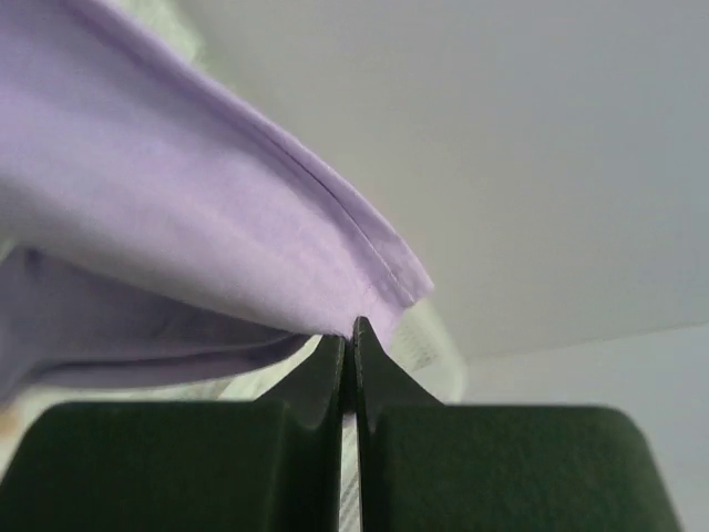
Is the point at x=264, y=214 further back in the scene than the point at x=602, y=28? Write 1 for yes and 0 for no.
0
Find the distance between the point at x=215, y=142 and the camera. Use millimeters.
171 mm
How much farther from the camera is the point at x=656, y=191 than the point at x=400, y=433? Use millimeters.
435 mm
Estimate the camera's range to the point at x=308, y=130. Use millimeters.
664 mm
